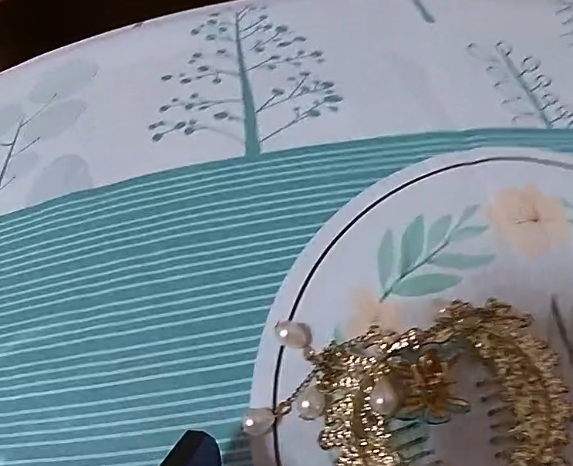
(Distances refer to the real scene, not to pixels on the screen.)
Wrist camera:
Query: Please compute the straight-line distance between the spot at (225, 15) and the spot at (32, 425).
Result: Just about 22.7 cm.
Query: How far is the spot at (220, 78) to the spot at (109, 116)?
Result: 5.6 cm
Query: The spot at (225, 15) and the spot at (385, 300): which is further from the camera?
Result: That would be the spot at (225, 15).
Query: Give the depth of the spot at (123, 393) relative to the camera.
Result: Depth: 13.6 cm.
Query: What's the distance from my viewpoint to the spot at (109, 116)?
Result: 21.4 cm or so.
